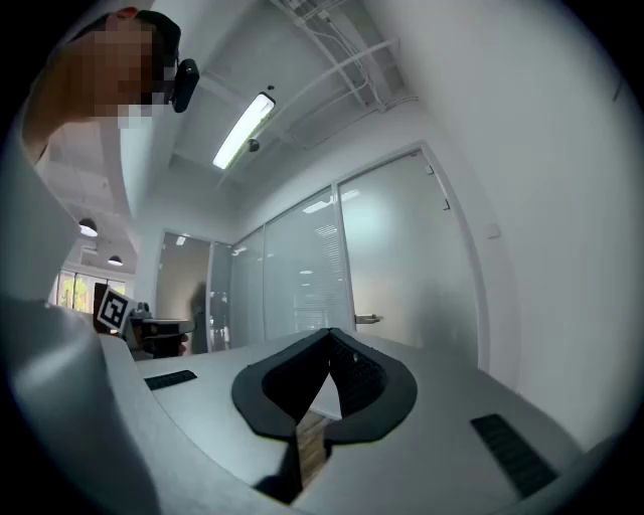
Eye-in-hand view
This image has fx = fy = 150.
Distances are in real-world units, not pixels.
The estimated distance from pixel x=325, y=303 to pixel x=302, y=313 is 0.30 metres.
In camera coordinates, pixel x=343, y=152 has a depth of 1.51 metres.
The scene depth at pixel x=458, y=191 is 0.80 metres.
